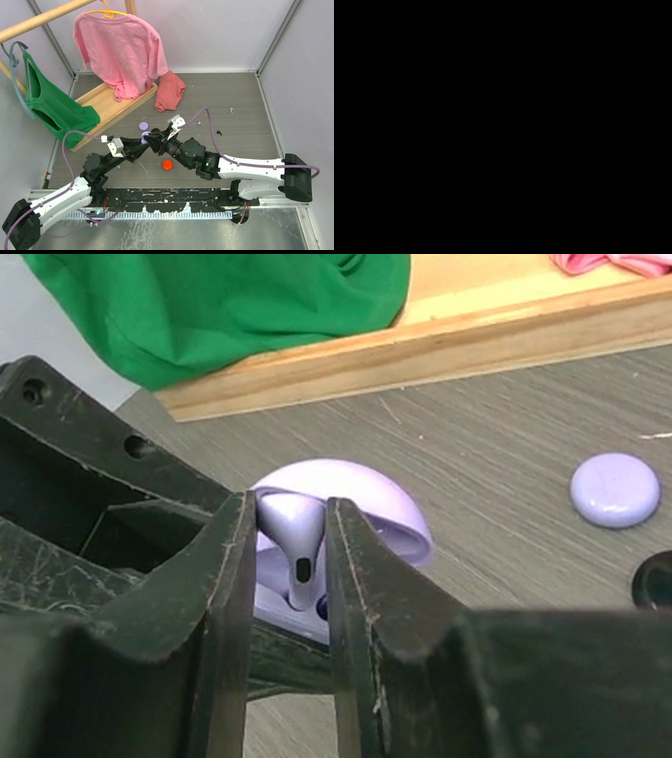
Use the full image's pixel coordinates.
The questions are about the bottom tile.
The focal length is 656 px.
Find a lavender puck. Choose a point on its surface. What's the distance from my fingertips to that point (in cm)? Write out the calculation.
Where the fingertips would meet: at (290, 510), depth: about 14.9 cm
Lavender puck: at (613, 491), depth: about 38.6 cm
Forward = object depth - fingertip depth = 38.6 - 14.9 = 23.7 cm
Right of the fingertips: about 18.8 cm
Down from the fingertips: about 1.7 cm
Distance = sqrt(forward^2 + right^2 + down^2) = sqrt(23.7^2 + 18.8^2 + 1.7^2) = 30.3 cm
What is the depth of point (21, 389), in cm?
18.0
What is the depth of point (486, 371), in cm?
50.4
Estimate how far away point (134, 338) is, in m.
0.495
